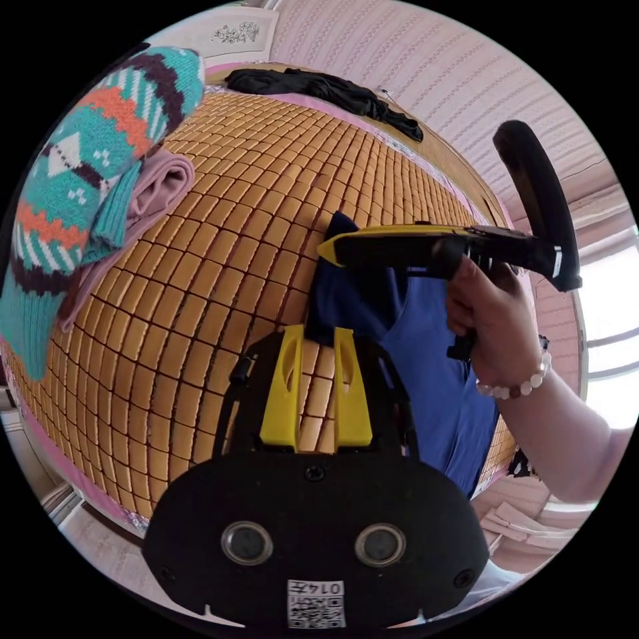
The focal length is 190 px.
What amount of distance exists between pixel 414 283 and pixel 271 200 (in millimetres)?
263

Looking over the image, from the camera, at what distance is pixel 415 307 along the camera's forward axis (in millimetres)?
284

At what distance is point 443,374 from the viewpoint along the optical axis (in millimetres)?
294

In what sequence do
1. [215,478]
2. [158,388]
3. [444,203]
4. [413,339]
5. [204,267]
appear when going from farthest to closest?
[444,203], [413,339], [204,267], [158,388], [215,478]

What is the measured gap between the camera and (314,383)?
0.21 metres

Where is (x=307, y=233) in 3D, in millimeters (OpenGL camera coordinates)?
(-18, 126, -240)

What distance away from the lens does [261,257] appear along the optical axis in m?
0.21

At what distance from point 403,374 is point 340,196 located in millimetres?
304

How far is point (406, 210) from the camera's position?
348mm

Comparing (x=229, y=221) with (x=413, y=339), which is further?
(x=413, y=339)

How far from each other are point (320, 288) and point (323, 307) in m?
0.02

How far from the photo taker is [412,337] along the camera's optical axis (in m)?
0.27

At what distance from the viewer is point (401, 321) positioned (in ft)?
0.88

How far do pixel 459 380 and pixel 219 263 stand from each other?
1.500 ft

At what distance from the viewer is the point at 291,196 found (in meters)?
0.24

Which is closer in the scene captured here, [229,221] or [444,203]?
[229,221]

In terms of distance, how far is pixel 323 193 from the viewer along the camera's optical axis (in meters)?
0.26

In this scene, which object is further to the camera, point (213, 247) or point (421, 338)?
point (421, 338)

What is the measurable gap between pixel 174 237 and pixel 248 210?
0.348ft

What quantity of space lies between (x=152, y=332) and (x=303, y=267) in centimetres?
19.6

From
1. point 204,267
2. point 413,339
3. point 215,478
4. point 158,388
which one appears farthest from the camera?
point 413,339

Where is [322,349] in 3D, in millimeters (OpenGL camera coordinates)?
(1, -28, -223)

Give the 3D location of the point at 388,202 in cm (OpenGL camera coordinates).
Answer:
(14.0, 25.7, -32.8)
